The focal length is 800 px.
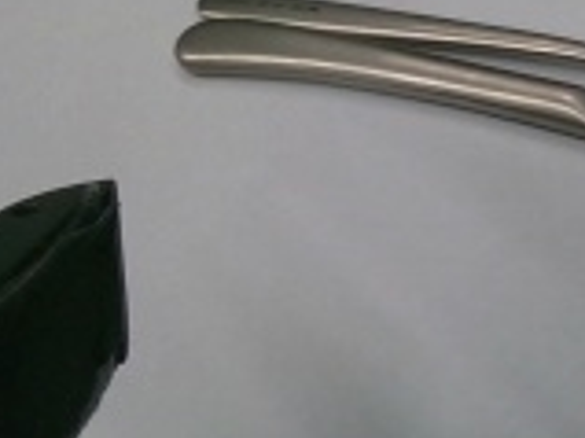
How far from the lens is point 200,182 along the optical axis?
19.1 cm

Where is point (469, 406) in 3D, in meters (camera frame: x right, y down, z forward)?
(0.032, 0.034, 0.145)

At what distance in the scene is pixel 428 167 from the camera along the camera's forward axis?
0.18 m

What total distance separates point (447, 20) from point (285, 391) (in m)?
0.10

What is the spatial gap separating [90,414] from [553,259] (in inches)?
3.90

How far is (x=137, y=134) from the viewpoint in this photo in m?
0.20

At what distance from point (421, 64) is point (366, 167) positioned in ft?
0.10

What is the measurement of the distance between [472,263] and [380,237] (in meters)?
0.02

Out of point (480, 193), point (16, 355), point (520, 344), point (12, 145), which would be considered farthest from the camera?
point (12, 145)

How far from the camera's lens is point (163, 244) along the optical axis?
0.18 metres

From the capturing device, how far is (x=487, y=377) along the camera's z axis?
14.7 centimetres

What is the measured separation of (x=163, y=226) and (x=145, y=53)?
0.06 m

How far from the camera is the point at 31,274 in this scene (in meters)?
0.08

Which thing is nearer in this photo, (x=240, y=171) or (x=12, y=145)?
(x=240, y=171)

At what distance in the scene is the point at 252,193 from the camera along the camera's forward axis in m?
0.19

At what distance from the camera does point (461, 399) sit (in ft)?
0.48

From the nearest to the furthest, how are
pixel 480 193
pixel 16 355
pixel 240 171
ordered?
pixel 16 355, pixel 480 193, pixel 240 171

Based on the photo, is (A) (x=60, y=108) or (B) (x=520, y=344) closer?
(B) (x=520, y=344)

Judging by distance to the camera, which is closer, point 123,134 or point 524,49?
point 524,49

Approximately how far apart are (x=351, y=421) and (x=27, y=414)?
0.08 meters

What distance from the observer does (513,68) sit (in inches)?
7.38

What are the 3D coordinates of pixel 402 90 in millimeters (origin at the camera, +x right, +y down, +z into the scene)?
(27, -31, 189)

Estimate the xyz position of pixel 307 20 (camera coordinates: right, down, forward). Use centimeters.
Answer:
(0.4, -5.3, 20.9)
